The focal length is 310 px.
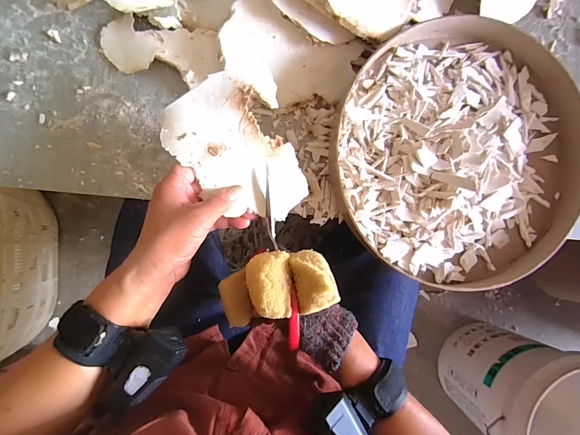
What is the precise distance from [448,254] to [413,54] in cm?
24.3

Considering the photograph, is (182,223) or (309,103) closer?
(182,223)

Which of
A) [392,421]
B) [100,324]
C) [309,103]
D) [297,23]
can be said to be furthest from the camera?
[309,103]

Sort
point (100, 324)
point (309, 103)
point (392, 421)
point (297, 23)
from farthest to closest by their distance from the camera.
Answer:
1. point (309, 103)
2. point (297, 23)
3. point (392, 421)
4. point (100, 324)

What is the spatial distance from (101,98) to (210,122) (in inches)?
6.52

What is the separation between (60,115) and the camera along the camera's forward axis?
369 millimetres

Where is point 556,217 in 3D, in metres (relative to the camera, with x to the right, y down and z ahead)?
(0.333, 0.000, 0.383)

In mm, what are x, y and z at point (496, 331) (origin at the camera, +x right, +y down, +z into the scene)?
(533, 294, 795)

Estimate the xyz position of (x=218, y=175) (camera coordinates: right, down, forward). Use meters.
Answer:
(-0.071, -0.042, 0.314)

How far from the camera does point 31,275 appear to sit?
0.794 metres

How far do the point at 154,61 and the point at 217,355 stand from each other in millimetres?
348

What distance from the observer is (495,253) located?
0.381 metres

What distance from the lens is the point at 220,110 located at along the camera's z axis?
1.004 feet

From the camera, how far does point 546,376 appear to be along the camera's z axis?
576 millimetres

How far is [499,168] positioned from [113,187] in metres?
0.466

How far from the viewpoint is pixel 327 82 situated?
0.370 meters

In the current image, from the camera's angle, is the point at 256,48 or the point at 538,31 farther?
the point at 538,31

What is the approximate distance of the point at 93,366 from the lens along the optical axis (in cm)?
24.9

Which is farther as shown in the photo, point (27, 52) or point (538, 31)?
point (538, 31)

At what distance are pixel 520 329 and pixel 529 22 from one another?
828mm

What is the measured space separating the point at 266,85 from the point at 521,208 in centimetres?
33.9

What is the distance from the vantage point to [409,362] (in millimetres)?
892

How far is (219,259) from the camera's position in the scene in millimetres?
460
